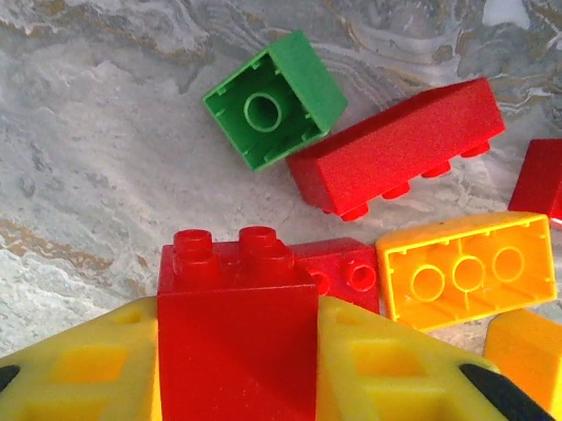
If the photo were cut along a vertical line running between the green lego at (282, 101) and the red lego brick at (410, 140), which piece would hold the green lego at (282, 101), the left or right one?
left
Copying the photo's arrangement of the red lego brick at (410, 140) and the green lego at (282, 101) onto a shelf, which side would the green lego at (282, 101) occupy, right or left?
left
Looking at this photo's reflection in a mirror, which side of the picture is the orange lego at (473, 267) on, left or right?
left
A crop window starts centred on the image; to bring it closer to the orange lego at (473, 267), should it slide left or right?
right
